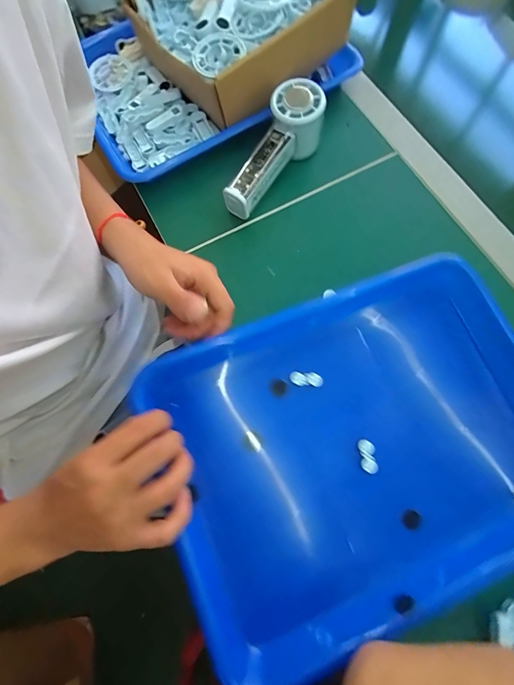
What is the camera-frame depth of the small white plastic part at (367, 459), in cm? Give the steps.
Edge pixels: (364, 439), (371, 474)
Actual span across the view ~ 3.1 cm
Apparent span = sqrt((371 - 364)**2 + (474 - 439)**2) = 36 px
Focal length ~ 340 px
Distance = focal length * actual span / apparent span = 340 * 3.1 / 36 = 29.3 cm
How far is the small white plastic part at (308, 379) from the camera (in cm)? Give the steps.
Edge pixels: (289, 378), (323, 380)
Actual span across the view ~ 3.1 cm
Apparent span = sqrt((323 - 289)**2 + (380 - 378)**2) = 34 px
Distance = focal length * actual span / apparent span = 340 * 3.1 / 34 = 31.0 cm
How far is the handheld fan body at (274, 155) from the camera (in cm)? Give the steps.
Edge pixels: (314, 81), (244, 220)
Actual span across the view ~ 17.4 cm
Apparent span = sqrt((314 - 244)**2 + (220 - 81)**2) = 156 px
Distance = focal length * actual span / apparent span = 340 * 17.4 / 156 = 37.9 cm
